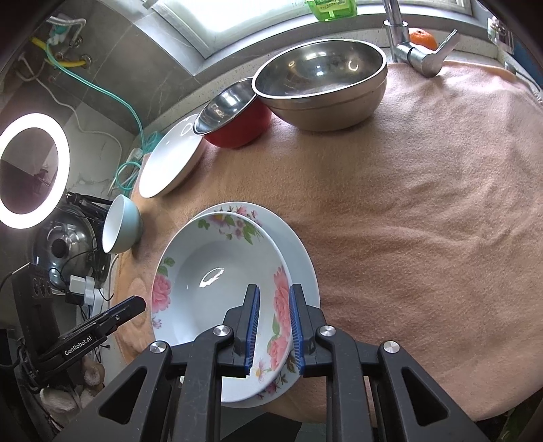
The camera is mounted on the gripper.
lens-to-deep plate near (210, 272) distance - 21.6 centimetres
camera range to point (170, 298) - 21.5 centimetres
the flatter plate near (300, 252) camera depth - 15.4 centimetres
